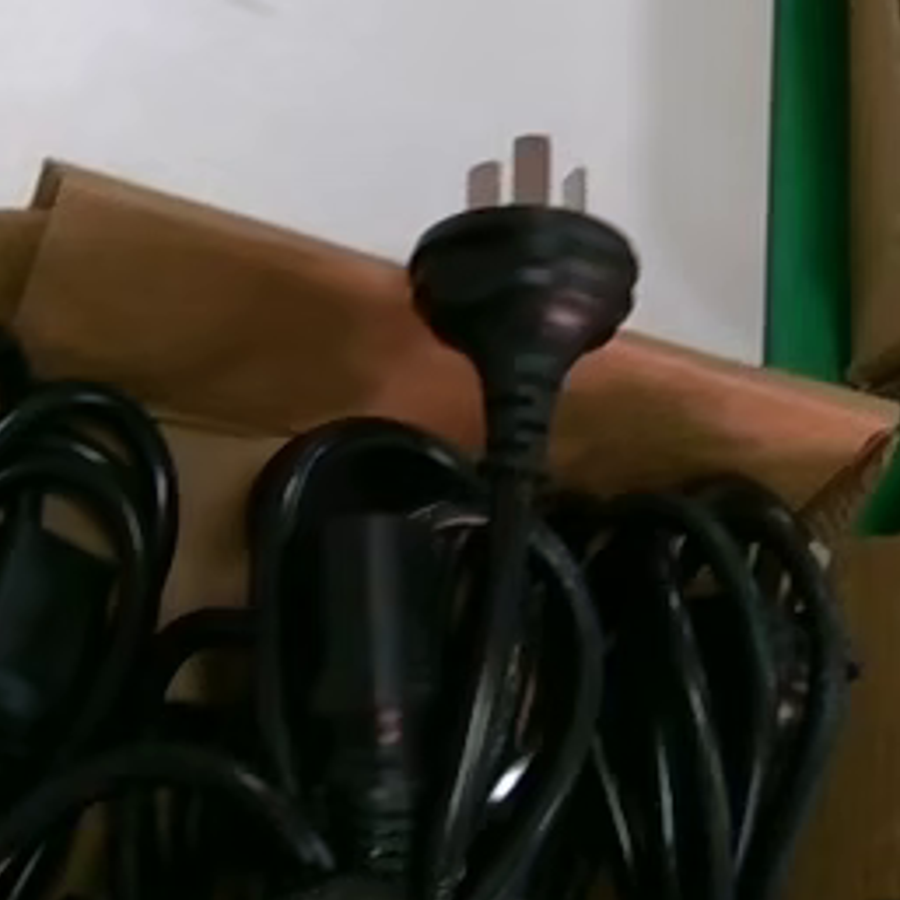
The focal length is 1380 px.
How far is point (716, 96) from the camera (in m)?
0.358
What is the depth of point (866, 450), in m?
0.283
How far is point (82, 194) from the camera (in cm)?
21.9
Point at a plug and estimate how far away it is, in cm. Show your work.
Location: (523, 285)
Edge pixels: (415, 248), (596, 348)
Size in the image = √((596 - 415)² + (348 - 248)²) = 207 px
Physical size ≈ 3.2 cm
Depth = focal length × physical size / size in the image = 1380 × 3.2 / 207 = 21.3 cm
